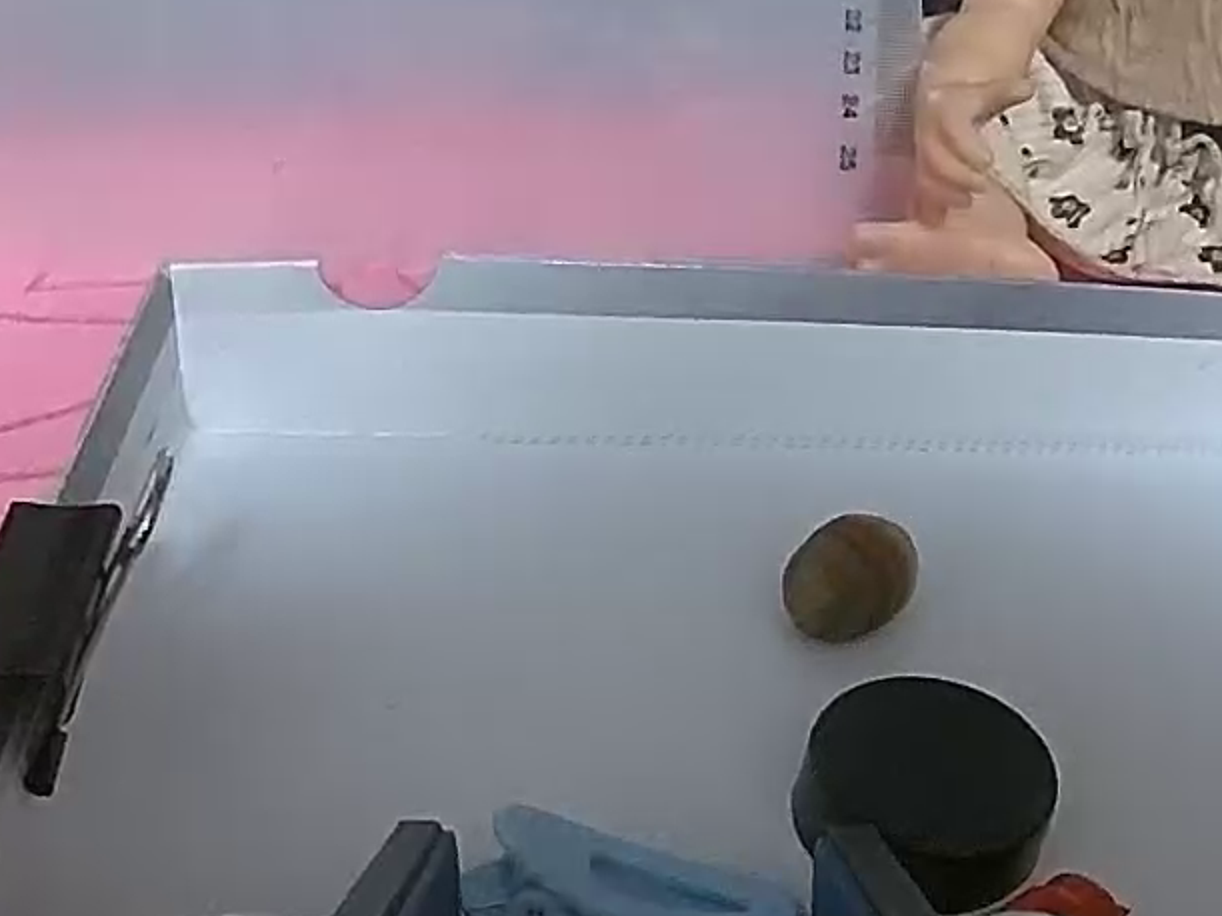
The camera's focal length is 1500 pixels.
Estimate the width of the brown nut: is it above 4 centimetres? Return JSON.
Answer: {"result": false}
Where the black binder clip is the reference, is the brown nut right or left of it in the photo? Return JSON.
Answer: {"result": "right"}
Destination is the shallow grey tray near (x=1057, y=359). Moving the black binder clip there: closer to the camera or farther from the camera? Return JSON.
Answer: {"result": "farther"}
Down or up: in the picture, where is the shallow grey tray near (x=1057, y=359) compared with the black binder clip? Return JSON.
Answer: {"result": "up"}
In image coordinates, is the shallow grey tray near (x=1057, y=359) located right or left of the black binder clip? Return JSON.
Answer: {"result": "right"}
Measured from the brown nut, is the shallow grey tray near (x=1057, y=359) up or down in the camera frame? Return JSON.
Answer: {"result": "up"}
